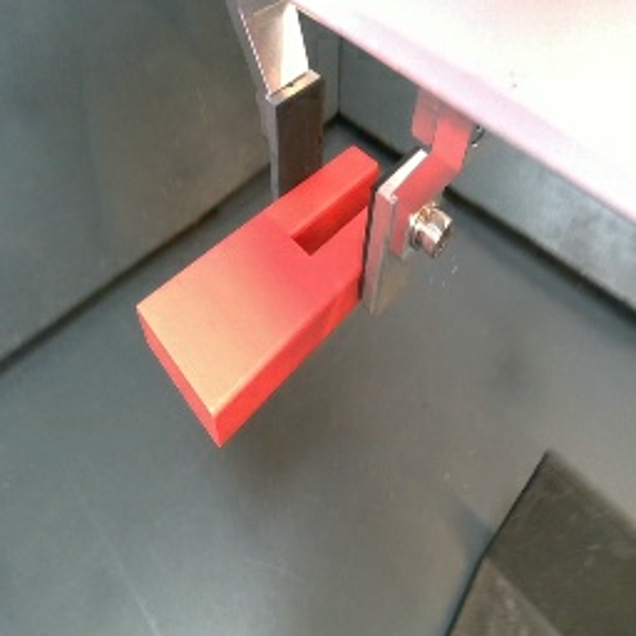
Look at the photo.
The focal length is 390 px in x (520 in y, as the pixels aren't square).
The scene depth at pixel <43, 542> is 15.7 cm.
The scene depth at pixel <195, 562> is 15.6 cm.
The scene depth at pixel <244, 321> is 12.0 cm.
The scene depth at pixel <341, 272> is 13.3 cm.
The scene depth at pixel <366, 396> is 19.6 cm.
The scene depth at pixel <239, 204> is 26.2 cm.
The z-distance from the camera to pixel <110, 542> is 15.8 cm.
